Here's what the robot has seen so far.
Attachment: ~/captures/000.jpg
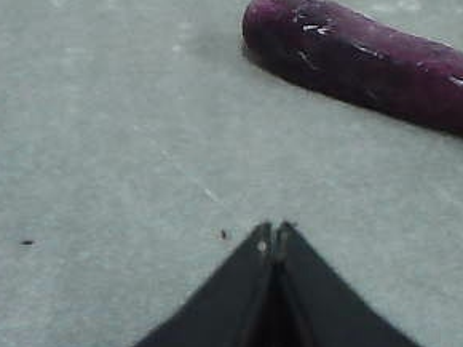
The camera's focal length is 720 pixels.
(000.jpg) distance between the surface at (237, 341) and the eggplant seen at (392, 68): 25.0 cm
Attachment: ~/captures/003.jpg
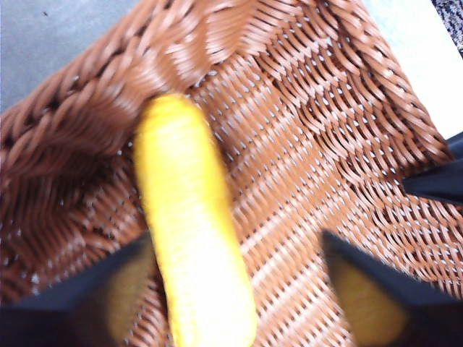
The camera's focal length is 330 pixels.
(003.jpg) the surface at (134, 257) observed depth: 13.3 cm
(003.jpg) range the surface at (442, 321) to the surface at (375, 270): 2.9 cm
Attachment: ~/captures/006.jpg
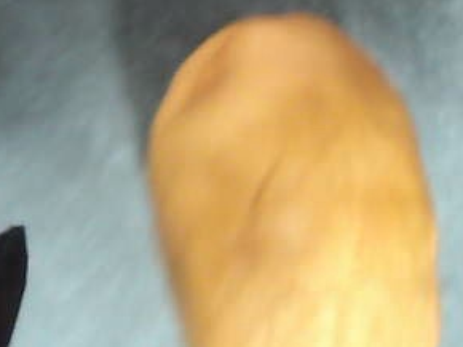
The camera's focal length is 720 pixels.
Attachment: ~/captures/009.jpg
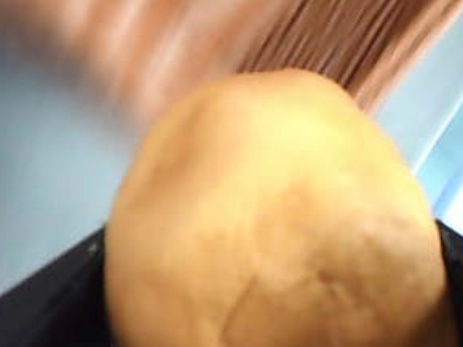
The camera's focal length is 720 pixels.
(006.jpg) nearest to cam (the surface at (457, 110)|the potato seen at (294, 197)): The potato seen at (294, 197)
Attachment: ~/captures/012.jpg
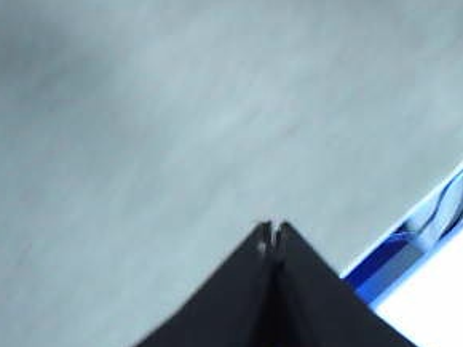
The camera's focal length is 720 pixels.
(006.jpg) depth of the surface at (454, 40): 18.3 cm
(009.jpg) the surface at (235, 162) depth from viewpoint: 10.9 cm
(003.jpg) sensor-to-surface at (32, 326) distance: 7.9 cm
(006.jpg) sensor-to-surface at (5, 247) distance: 12.4 cm
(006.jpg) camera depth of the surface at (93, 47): 17.4 cm
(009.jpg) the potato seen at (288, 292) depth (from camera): 10.0 cm
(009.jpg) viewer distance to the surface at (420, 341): 10.5 cm
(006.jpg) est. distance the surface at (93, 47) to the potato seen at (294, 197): 7.3 cm
